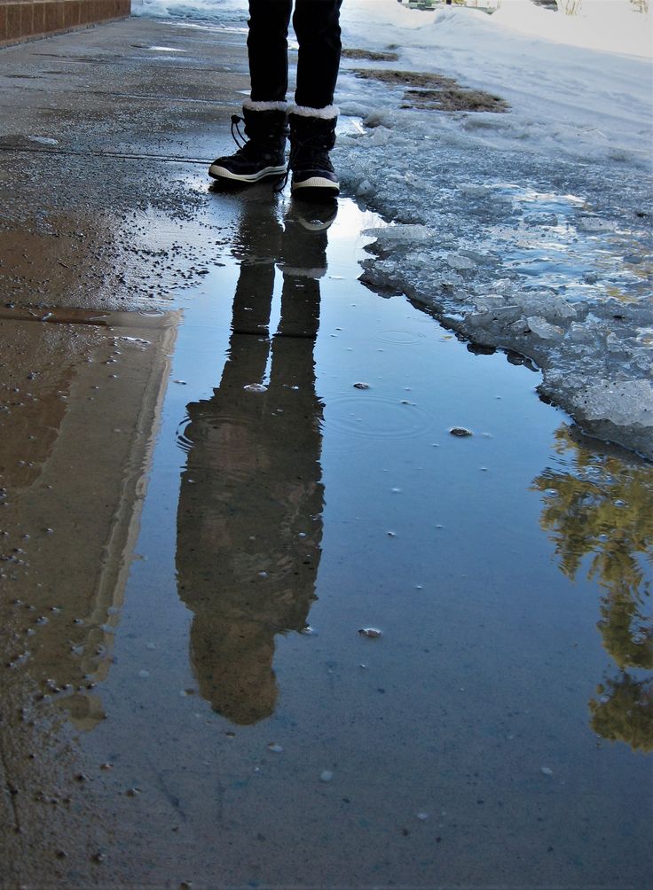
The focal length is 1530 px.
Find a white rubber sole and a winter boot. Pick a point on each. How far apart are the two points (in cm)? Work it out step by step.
White rubber sole: at (245, 177), depth: about 390.5 cm
Winter boot: at (312, 155), depth: about 392.2 cm
Gap in the image plane: about 18.3 cm
Depth gap = 392.2 - 390.5 = 1.7 cm
Straight-line distance = sqrt(gap in the image plane^2 + depth gap^2) = sqrt(18.3^2 + 1.7^2) = 18.4 cm
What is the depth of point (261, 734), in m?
2.103
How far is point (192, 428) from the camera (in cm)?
258.4
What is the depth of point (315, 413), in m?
2.658
